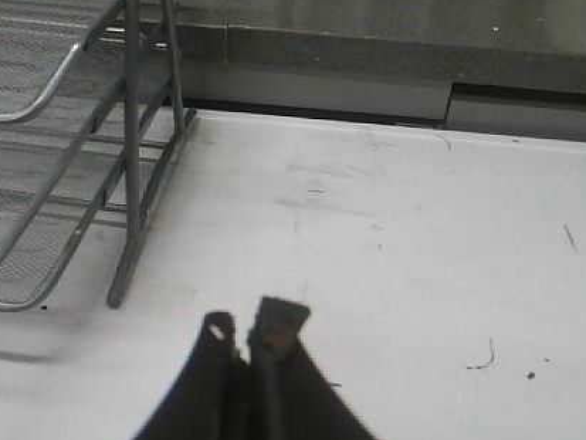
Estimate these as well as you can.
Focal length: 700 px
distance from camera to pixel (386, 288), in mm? Approximately 521 millimetres
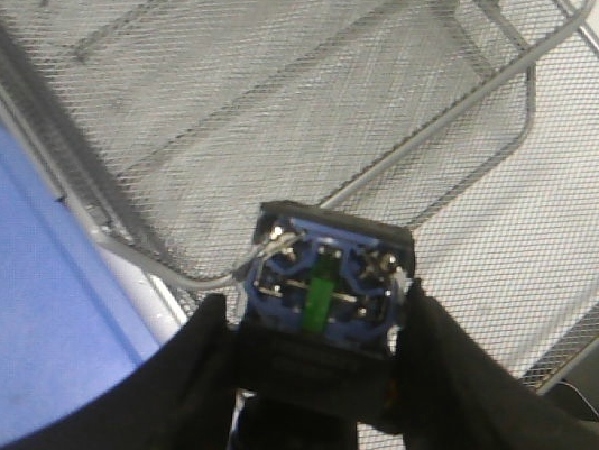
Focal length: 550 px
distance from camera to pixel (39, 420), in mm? Approximately 366 millimetres
